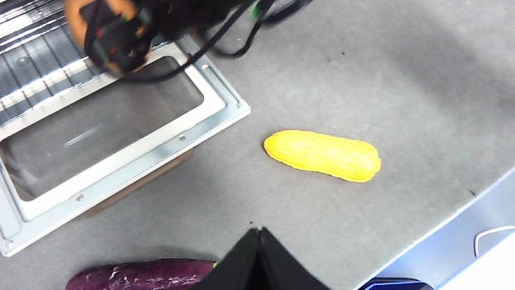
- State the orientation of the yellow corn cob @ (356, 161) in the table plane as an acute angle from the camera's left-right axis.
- 12°.
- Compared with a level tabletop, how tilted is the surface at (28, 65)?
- 28°.
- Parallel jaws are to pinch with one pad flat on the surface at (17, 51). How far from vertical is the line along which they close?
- 6°.
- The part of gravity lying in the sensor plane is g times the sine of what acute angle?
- 26°.
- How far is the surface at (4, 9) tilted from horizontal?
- 22°.
